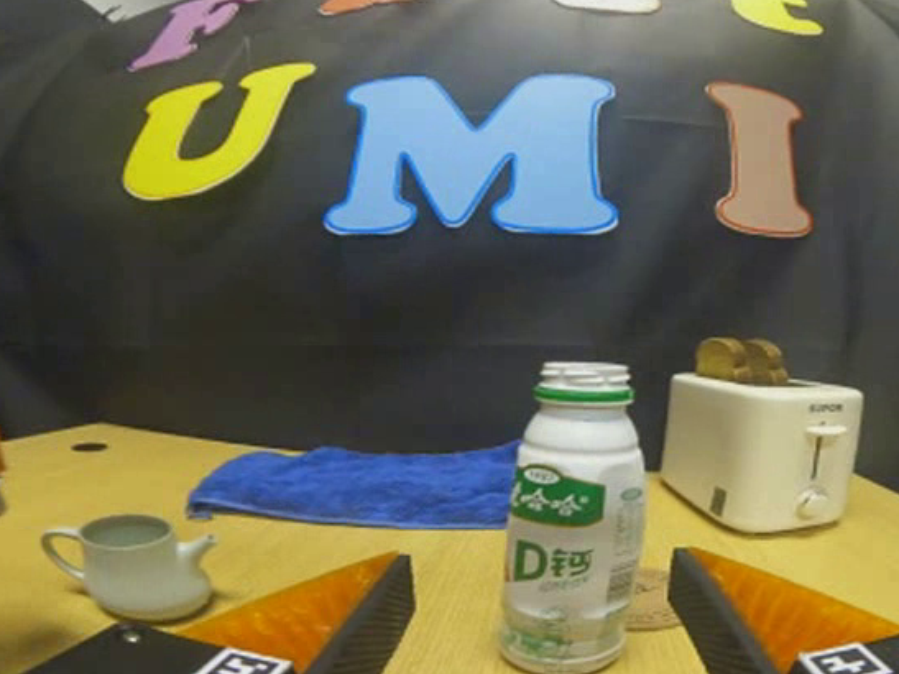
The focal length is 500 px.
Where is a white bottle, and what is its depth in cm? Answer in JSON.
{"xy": [571, 525], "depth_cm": 19.9}
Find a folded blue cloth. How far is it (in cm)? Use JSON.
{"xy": [350, 487], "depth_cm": 45.1}
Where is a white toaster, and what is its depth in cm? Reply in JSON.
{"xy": [763, 449], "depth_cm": 39.4}
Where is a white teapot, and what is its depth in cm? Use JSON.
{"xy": [135, 564], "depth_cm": 19.6}
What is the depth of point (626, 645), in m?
0.25
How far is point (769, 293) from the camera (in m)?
0.59
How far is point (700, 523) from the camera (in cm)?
44.3
